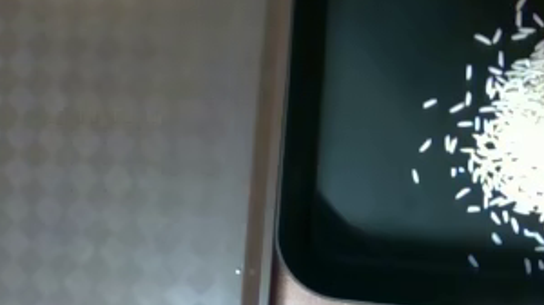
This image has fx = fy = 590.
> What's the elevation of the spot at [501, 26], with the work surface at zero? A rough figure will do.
0 centimeters
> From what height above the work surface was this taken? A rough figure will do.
26 centimeters
